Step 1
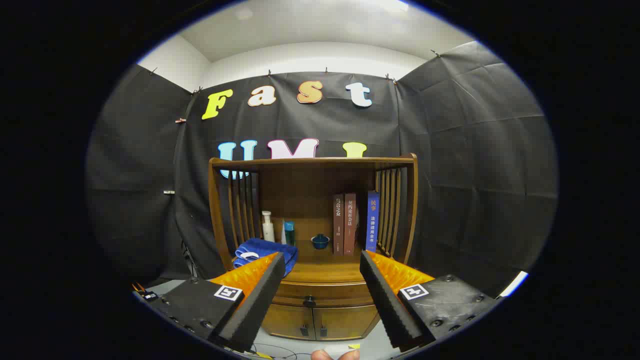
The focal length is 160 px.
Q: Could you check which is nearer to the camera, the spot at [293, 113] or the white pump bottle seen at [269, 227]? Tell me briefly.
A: The white pump bottle seen at [269, 227], it seems.
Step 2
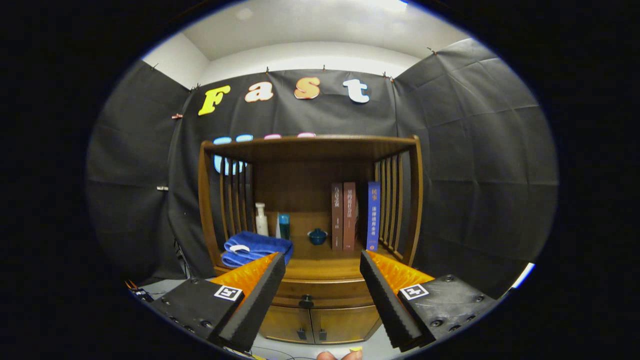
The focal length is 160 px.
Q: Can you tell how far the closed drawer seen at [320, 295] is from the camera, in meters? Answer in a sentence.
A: The closed drawer seen at [320, 295] sits about 0.34 meters away.
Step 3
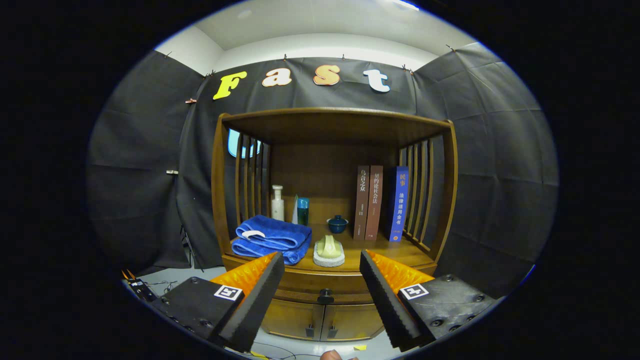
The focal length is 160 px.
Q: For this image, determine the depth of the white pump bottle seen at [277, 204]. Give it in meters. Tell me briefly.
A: 0.53 meters.
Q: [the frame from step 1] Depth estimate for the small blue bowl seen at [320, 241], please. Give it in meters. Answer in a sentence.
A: It's roughly 0.61 meters from the lens.
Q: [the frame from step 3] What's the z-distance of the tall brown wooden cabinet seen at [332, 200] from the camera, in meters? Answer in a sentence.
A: It's roughly 0.65 meters from the lens.
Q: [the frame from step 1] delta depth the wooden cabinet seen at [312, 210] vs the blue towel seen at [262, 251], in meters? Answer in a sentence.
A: I'd say 0.26 meters.
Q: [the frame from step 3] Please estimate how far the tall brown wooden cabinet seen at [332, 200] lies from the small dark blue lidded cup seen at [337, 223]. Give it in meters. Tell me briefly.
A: ~0.14 meters
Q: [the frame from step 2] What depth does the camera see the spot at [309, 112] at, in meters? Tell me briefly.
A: Roughly 1.04 meters.
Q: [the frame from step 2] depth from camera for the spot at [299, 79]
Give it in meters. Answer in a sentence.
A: I'd say 1.04 meters.
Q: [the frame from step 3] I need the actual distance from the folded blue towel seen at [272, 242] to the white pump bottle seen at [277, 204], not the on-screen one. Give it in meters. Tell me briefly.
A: roughly 0.20 meters
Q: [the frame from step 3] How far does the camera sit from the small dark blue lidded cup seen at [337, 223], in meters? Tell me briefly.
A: 0.54 meters from the camera.
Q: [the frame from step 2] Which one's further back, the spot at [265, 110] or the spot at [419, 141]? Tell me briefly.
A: Farther: the spot at [265, 110]
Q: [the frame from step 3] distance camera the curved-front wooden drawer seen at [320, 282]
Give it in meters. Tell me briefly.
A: About 0.31 meters.
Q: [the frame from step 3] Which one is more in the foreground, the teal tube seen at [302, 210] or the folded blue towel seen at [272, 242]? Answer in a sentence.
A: That's the folded blue towel.
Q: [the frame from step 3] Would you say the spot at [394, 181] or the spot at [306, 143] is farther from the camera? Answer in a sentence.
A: My answer is the spot at [306, 143].
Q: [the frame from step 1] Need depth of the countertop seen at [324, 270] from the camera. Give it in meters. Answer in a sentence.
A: Its depth is about 0.46 meters.
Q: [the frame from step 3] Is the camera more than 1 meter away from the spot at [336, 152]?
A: No.
